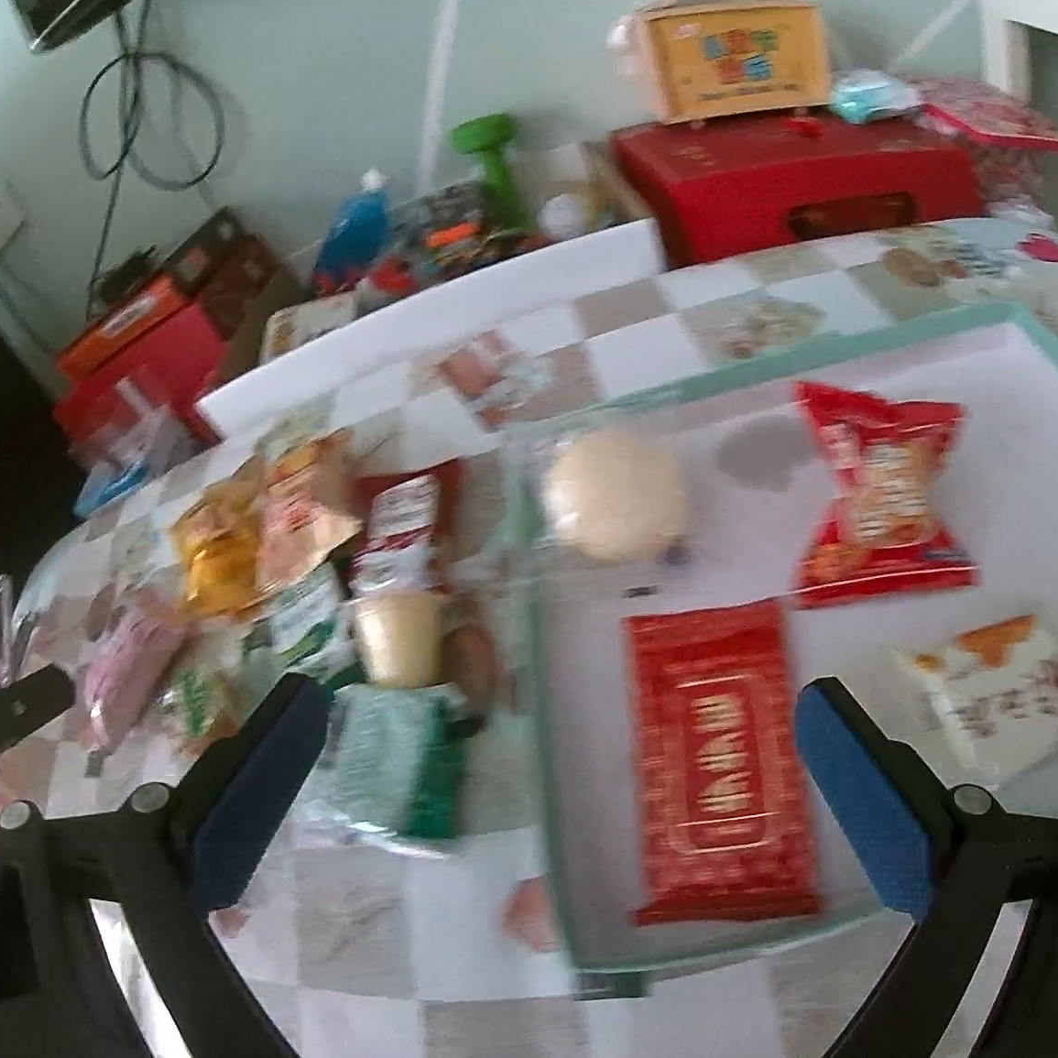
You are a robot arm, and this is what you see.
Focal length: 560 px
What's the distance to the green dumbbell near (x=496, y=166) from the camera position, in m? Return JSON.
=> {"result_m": 0.535}
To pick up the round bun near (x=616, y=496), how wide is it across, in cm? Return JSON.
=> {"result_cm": 5.8}
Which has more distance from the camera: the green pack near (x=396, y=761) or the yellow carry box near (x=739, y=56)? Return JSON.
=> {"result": "yellow carry box"}
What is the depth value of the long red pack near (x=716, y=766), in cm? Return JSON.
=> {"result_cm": 16.4}
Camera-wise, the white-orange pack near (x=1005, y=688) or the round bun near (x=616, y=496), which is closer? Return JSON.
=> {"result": "white-orange pack"}
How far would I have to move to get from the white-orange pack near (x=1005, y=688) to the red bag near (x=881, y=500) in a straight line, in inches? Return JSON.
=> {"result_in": 3.1}
